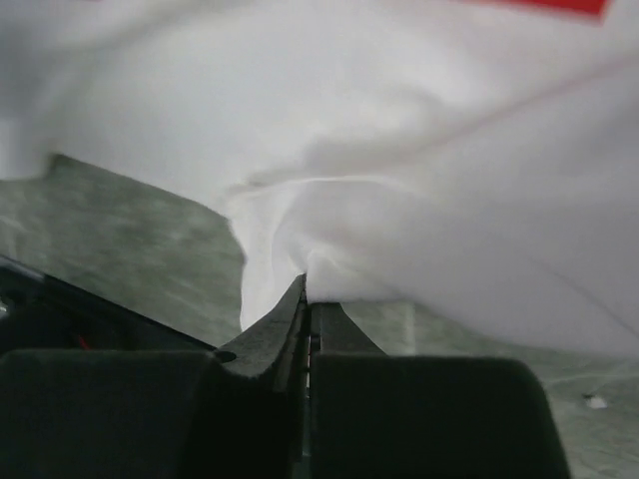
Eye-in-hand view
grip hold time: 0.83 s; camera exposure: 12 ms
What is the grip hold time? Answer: 0.83 s
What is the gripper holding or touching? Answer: a white cloth
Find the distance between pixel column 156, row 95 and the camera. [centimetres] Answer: ~21.6 cm.
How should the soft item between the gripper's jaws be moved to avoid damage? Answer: lift gently, without snagging or tearing
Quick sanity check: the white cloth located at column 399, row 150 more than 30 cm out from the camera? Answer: No.
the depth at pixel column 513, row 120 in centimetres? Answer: ~14.5 cm.
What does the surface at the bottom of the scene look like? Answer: mottled greenish-grey
